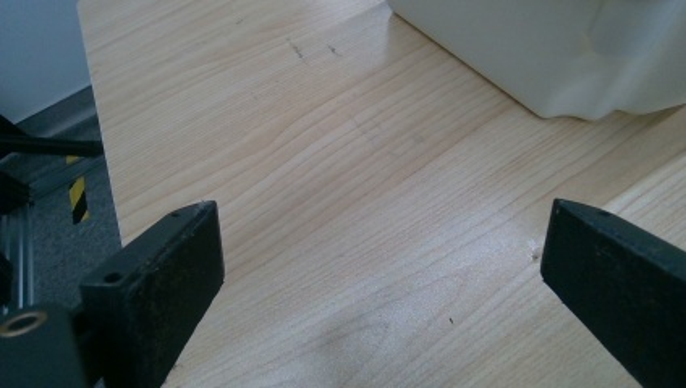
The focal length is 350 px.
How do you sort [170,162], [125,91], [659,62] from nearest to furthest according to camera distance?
[659,62] → [170,162] → [125,91]

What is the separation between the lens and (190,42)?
0.286 metres

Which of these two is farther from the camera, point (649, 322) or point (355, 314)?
point (355, 314)

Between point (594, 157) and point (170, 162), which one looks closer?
point (594, 157)

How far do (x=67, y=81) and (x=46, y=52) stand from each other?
0.111 meters

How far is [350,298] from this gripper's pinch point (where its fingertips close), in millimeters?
55

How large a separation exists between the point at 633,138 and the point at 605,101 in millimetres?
25

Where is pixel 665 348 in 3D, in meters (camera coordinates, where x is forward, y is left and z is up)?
(0.061, -0.056, -0.027)

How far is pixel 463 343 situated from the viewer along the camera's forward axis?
13.5cm

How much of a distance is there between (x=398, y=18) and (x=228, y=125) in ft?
0.463

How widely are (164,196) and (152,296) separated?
154 millimetres

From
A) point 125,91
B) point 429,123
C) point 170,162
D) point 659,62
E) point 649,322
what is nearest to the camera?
point 649,322

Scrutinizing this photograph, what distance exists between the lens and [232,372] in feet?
0.479

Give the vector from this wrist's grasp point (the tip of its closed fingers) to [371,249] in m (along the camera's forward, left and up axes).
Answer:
(0.049, -0.003, -0.018)

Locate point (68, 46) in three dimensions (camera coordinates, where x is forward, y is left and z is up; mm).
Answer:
(1165, 918, 496)

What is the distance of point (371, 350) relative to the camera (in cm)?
14.0

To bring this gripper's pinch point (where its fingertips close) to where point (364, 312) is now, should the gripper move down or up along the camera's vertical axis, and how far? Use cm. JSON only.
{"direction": "down", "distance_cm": 4.3}

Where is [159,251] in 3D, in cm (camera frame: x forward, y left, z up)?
(7.2, 3.8, -1.2)

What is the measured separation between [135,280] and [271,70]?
0.212 metres

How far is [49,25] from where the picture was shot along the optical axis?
3.613 feet

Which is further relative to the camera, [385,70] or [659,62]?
[385,70]

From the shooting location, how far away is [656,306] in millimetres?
62

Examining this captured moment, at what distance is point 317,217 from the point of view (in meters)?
0.177

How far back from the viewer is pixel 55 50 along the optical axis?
1156 millimetres

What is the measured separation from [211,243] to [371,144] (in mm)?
120

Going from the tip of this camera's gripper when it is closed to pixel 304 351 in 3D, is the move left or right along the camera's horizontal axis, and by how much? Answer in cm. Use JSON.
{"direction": "left", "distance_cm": 2.5}

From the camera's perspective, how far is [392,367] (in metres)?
0.135
